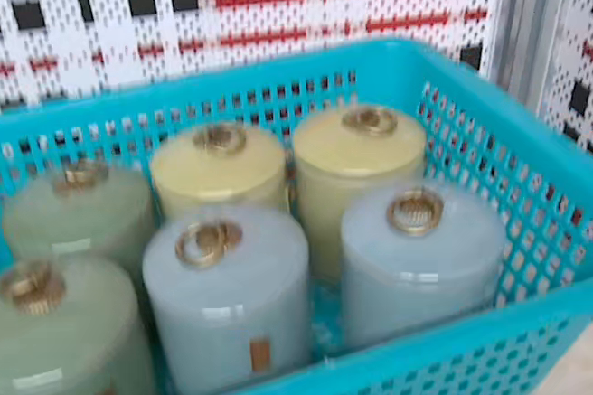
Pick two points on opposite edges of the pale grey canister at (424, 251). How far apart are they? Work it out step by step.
Real size ≈ 7.9 cm
Endpoints: (343, 276), (502, 228)
Size in pixels = sqrt((502 - 343)^2 + (276 - 228)^2) = 166 px
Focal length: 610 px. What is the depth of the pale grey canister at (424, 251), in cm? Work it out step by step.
Distance from the camera = focal length * real size / size in pixels = 610 * 7.9 / 166 = 29.0 cm
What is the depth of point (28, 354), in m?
0.251
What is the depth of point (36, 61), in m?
0.459
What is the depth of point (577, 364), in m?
0.353
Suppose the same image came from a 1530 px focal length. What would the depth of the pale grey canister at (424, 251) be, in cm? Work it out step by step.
Distance from the camera = focal length * real size / size in pixels = 1530 * 7.9 / 166 = 72.8 cm
